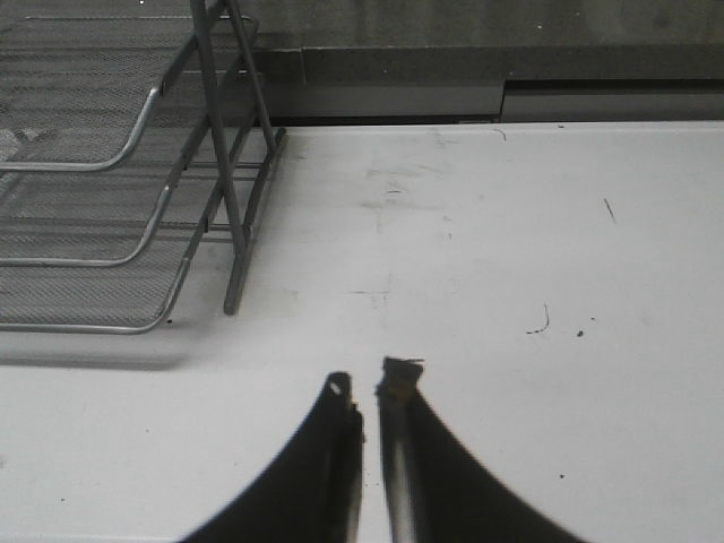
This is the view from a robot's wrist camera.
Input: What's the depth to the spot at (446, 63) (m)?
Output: That's 0.595 meters.
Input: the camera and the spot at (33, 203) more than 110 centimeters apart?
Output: no
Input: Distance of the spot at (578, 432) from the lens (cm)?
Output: It's 36.9 centimeters away.
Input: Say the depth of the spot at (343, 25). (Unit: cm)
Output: It's roughly 63.2 centimeters from the lens.
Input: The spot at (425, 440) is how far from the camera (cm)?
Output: Around 8.3 centimeters.
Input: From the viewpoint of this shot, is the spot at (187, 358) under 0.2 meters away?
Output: no
